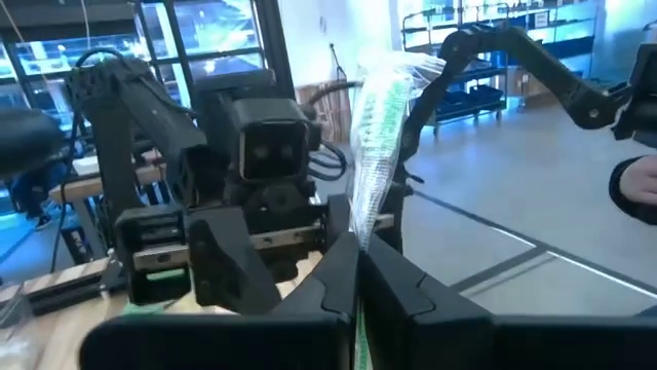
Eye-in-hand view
Tell me whether the spot at <77, 102> is closer to the camera than the spot at <284, 122>. Write 1 for yes and 0 for no.
0
Find the depth of the spot at <563, 252>. Give it in inches.
The camera is separated from the spot at <563, 252> by 77.2 inches.
From where the camera stands, is the spot at <166, 159> or the spot at <352, 244> closer?
Comparing the spot at <166, 159> and the spot at <352, 244>, the smaller distance from the camera belongs to the spot at <352, 244>.
how far away is the spot at <126, 20> from the camera in this shot
Give it in inches.
From the lens, the spot at <126, 20> is about 144.5 inches away.
Please report the distance between the lens and the spot at <290, 249>. Give it in inches.
From the lens, the spot at <290, 249> is about 8.9 inches away.
Any idea how far the spot at <284, 122> is from the spot at <166, 159> (inches)?
The actual distance between the spot at <284, 122> and the spot at <166, 159> is close to 7.8 inches.
